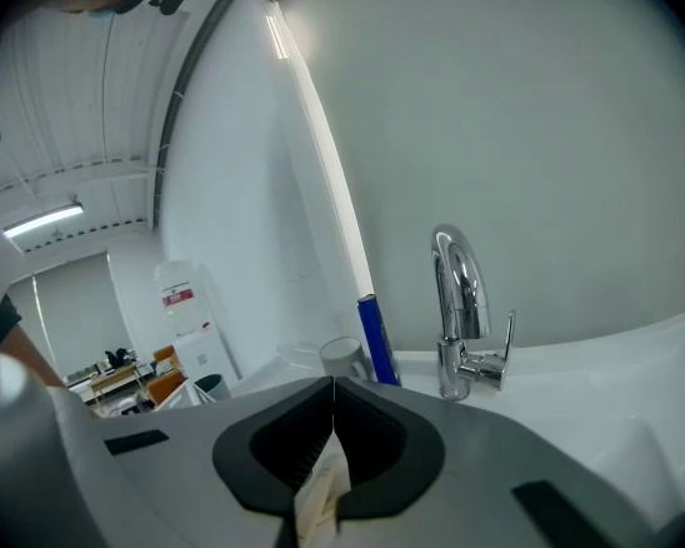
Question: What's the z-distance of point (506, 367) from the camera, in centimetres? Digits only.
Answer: 18.4

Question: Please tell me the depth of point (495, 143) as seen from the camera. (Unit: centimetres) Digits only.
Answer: 27.6

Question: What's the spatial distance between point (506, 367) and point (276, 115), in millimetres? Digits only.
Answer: 683

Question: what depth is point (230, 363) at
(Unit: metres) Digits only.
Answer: 0.983

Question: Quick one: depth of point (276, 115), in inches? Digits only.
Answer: 15.4

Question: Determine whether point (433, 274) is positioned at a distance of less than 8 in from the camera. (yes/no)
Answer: no

